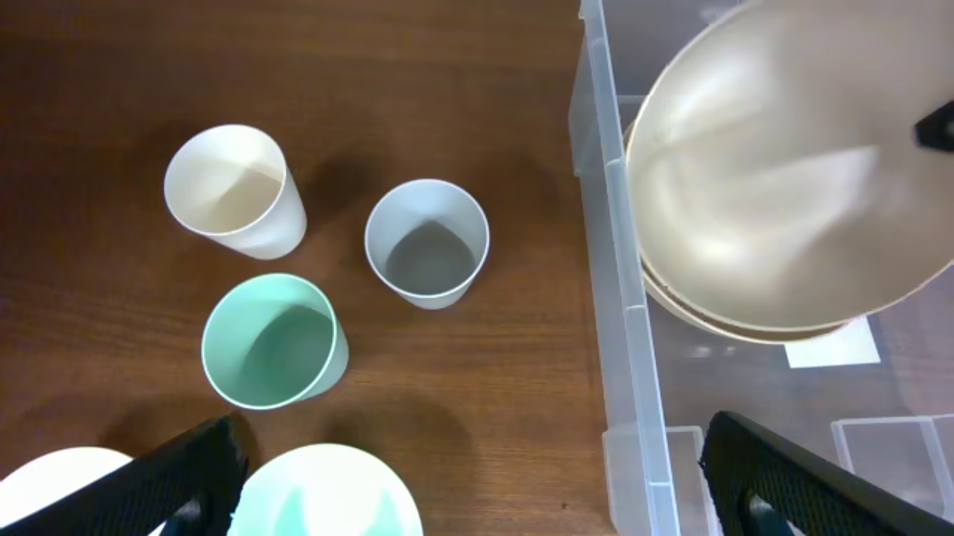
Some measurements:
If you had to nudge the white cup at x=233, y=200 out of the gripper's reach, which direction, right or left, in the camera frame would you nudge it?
Left
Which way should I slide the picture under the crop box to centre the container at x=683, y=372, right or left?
Left
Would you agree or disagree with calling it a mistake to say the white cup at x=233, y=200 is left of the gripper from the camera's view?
Disagree
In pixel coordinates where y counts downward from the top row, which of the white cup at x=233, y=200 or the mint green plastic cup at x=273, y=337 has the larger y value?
The mint green plastic cup
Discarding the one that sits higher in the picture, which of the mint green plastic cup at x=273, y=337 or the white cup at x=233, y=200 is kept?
The mint green plastic cup
